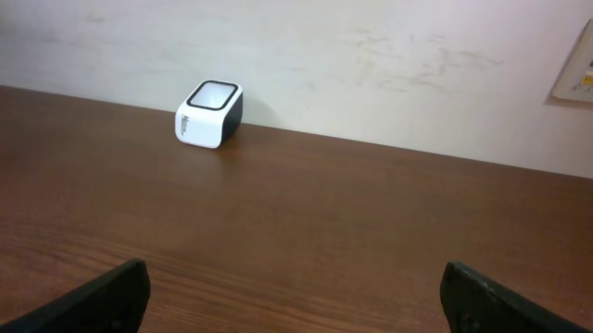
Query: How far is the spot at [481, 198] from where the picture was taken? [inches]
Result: 18.6 in.
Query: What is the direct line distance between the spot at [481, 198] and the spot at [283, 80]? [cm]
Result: 40.2 cm.
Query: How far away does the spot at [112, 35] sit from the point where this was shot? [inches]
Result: 24.1 in.
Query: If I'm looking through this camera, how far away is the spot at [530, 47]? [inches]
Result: 19.2 in.
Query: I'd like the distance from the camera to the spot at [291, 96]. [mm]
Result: 604 mm.
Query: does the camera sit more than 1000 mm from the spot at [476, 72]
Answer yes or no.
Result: No.
